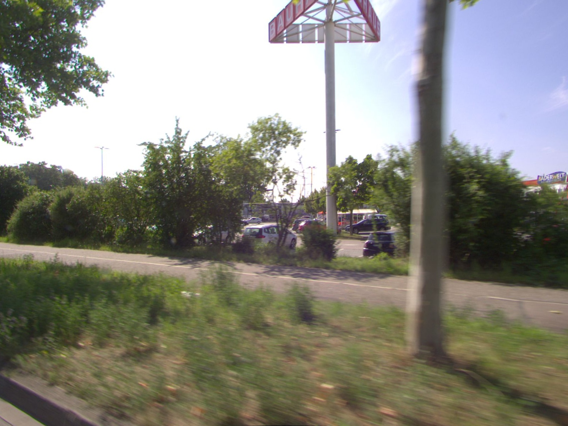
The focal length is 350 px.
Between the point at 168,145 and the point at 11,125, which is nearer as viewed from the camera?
the point at 11,125

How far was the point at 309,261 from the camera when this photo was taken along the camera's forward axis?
1084cm

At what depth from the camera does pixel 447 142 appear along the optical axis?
9.69ft

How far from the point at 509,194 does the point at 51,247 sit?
735 inches

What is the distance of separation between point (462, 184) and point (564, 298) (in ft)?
13.1

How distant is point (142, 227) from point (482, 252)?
51.1 ft

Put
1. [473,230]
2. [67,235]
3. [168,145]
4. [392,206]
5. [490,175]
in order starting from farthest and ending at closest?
1. [67,235]
2. [168,145]
3. [392,206]
4. [490,175]
5. [473,230]

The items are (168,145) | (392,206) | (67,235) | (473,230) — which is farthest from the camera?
(67,235)

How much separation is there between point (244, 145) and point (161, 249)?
6184 mm

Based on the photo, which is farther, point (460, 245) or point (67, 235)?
point (67, 235)

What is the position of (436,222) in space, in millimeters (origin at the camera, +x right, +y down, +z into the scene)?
(1307, 76, 3001)

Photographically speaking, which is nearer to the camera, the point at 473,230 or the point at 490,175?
the point at 473,230

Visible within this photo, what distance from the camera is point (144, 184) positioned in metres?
15.2

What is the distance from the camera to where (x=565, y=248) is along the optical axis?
8.63 metres

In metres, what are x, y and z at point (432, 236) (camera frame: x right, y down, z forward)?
(1.29, 0.20, 3.05)

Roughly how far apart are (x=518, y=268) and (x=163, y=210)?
41.5 ft

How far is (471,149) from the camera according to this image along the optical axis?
9399 millimetres

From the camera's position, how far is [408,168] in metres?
9.87

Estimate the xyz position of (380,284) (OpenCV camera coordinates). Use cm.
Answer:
(214, 153, 780)

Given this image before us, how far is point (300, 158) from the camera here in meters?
12.9

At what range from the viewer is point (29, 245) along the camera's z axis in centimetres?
1819

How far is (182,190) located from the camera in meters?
16.0

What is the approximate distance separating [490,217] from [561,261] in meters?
1.79
